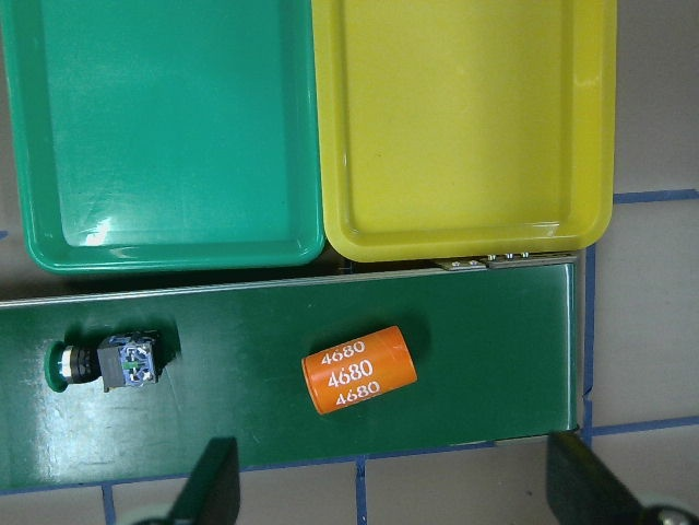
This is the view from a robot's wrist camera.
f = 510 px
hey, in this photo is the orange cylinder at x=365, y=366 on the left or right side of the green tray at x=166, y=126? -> right
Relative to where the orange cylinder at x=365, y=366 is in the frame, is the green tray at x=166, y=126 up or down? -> up
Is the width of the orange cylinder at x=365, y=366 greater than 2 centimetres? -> yes
